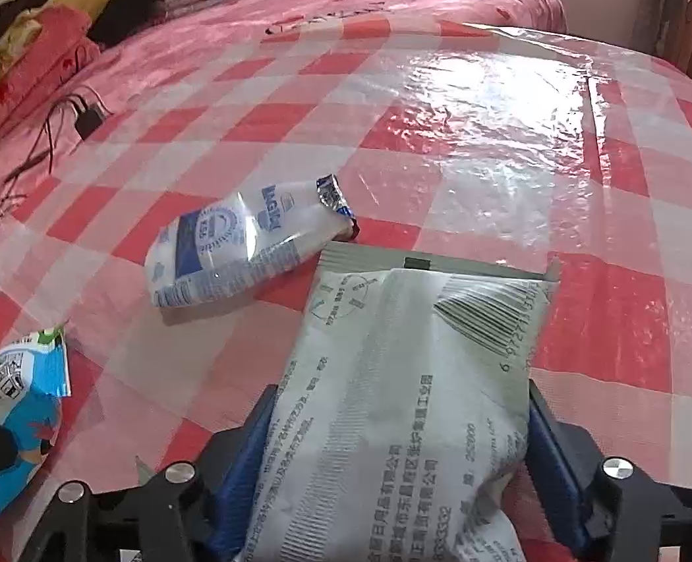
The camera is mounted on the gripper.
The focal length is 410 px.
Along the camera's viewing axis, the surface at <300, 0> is 44.1 in out.
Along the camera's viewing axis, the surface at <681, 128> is 8.0 in out.
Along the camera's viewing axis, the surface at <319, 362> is 4.3 in out.
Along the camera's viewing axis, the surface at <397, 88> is 10.8 in out.
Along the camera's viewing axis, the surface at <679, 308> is 4.8 in out.
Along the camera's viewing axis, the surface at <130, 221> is 8.9 in out.
